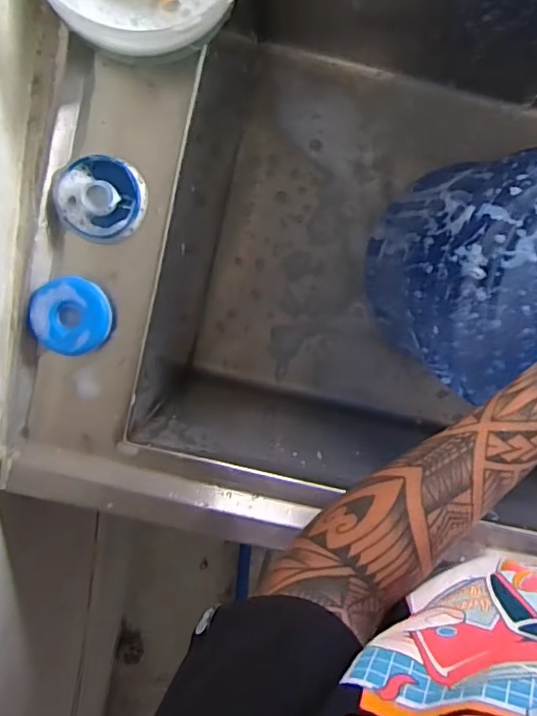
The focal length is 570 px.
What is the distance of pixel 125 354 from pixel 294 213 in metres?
0.425

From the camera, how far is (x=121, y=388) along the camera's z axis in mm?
430

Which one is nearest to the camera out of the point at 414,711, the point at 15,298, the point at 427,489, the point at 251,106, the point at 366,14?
the point at 414,711

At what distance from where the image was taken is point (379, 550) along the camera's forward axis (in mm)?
352

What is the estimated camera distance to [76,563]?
2.359 ft

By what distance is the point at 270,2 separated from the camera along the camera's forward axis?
0.666 meters

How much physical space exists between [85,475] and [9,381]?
8.9 centimetres

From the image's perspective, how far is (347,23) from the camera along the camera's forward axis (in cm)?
66.3

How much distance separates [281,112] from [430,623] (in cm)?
63.9

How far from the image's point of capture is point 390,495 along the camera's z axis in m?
0.367

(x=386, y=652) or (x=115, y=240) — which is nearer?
(x=386, y=652)

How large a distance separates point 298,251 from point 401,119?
0.711ft

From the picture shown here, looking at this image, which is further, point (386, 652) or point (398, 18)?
point (398, 18)

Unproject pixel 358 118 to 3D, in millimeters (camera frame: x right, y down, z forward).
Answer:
(119, -316, 756)

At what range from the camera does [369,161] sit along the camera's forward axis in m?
0.766

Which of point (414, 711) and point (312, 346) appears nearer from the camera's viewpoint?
point (414, 711)

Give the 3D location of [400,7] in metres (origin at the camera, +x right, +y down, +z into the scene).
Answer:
(0.141, -0.376, 0.614)

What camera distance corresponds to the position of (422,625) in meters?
0.316

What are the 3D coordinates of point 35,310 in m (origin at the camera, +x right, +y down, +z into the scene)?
(-0.165, -0.033, 0.407)

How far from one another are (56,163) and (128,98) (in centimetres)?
7.0

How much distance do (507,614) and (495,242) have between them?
25.8cm

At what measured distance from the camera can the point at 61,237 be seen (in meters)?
0.416

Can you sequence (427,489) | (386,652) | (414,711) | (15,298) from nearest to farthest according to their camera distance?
(414,711) → (386,652) → (427,489) → (15,298)
